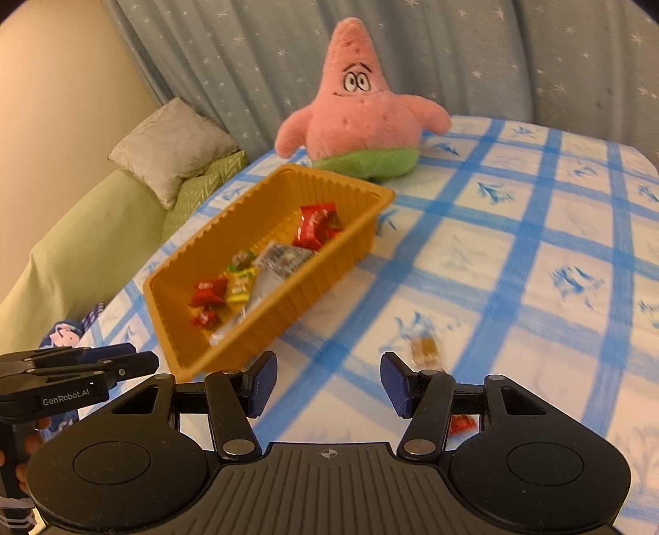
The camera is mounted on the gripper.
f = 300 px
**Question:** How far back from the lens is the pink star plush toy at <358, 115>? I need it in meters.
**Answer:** 0.341 m or so.

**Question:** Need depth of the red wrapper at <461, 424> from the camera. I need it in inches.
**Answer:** 7.2 in or so.

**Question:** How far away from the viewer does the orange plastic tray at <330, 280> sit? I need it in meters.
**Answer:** Its depth is about 0.314 m.

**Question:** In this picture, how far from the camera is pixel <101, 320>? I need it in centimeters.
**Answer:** Somewhere near 47.4 cm.

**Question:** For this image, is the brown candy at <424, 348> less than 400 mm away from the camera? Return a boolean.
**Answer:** True

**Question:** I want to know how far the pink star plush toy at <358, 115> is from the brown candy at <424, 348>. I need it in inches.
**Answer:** 11.2 in

